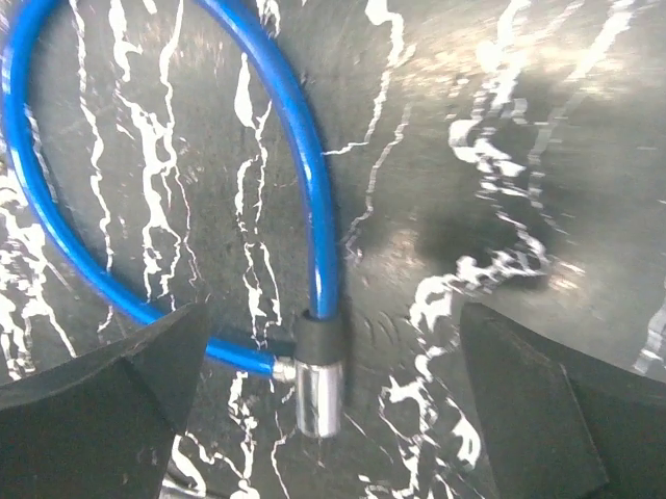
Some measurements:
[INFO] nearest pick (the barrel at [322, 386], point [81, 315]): the barrel at [322, 386]
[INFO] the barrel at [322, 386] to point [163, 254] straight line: 11.3 cm
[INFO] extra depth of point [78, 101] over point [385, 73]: 5.4 cm
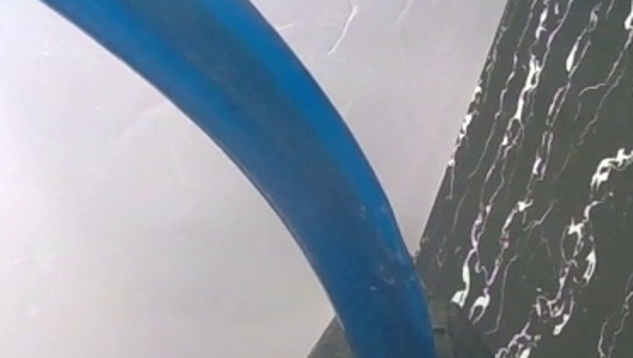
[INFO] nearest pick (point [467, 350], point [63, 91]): point [467, 350]
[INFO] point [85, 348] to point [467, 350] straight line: 80.6 cm
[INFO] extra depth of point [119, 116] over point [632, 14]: 20.1 cm
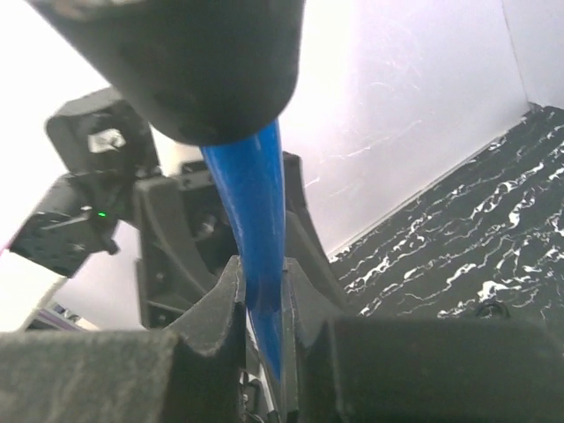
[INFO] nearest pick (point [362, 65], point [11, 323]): point [11, 323]
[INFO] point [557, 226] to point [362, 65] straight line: 40.5 cm
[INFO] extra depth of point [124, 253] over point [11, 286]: 40.2 cm
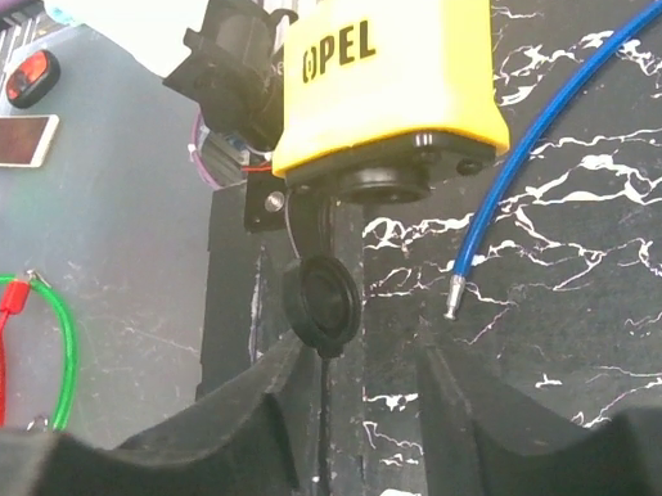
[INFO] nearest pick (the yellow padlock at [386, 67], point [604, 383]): the yellow padlock at [386, 67]
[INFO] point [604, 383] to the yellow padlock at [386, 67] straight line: 30.6 cm
